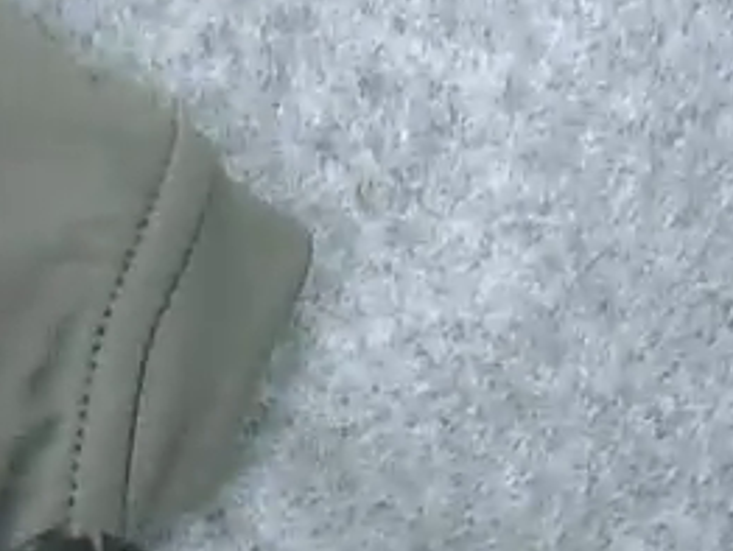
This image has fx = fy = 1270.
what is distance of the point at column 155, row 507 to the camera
18.4 cm.
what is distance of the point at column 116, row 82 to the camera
18.4 cm.
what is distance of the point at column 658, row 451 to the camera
21.9 cm.
